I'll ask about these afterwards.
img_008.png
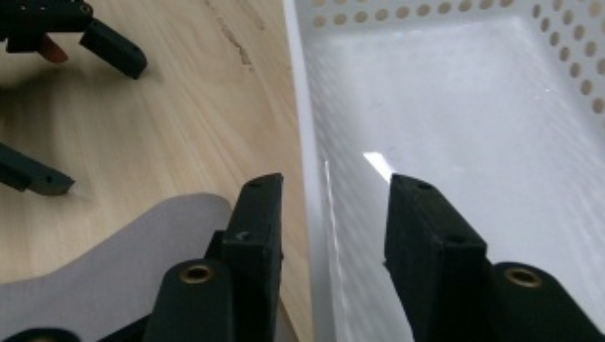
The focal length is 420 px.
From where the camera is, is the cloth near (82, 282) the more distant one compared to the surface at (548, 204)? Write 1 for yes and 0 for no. 0
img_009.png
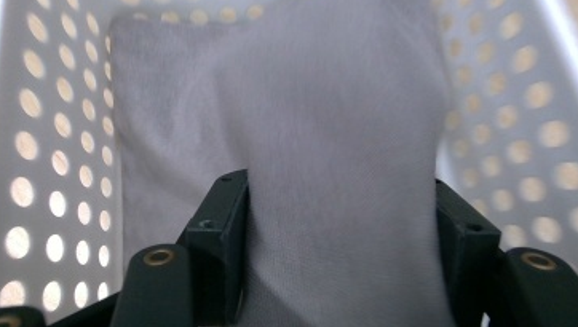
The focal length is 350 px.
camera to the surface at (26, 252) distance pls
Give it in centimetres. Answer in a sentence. That's 9.5 cm.
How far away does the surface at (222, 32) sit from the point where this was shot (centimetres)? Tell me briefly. 17.6 cm or so.
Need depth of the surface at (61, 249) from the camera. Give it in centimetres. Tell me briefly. 11.1 cm, roughly.
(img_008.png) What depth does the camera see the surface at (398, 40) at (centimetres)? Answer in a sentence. I'd estimate 27.3 cm.
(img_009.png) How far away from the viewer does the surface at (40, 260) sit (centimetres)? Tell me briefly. Roughly 10.0 cm.
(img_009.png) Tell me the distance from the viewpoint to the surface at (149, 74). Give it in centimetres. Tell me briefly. Roughly 16.5 cm.
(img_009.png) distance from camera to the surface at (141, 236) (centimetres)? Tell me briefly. Around 14.1 cm.
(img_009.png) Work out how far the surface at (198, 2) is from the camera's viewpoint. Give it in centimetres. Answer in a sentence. I'd estimate 16.6 cm.
